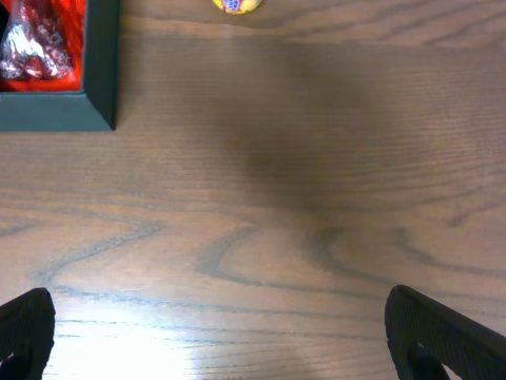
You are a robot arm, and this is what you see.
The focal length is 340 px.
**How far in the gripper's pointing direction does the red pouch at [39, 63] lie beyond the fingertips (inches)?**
8.7 in along the approach axis.

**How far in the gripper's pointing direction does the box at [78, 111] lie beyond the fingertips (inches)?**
7.4 in along the approach axis.

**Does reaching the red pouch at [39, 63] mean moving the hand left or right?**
Left for the red pouch at [39, 63].

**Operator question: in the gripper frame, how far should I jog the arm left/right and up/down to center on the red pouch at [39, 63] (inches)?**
Go 5.7 in to the left and 1.9 in up.

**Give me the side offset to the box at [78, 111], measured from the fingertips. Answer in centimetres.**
10.5 cm to the left, roughly.

